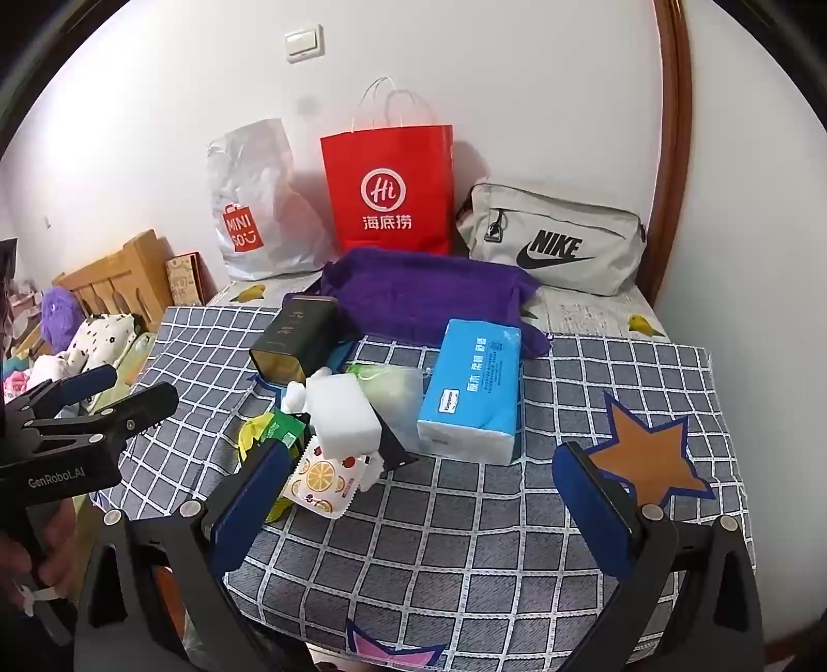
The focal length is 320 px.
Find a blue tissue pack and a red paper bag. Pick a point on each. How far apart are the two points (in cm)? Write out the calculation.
Blue tissue pack: at (466, 421), depth ≈ 27.1 cm
Red paper bag: at (388, 178), depth ≈ 51.2 cm
Difference in the image plane ≈ 38.5 cm
Depth difference = 51.2 − 27.1 = 24.1 cm
Straight-line distance = √(difference in the image plane² + depth difference²) = √(38.5² + 24.1²) = 45.4 cm
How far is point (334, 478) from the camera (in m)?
0.248
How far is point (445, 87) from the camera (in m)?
0.480
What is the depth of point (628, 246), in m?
0.484
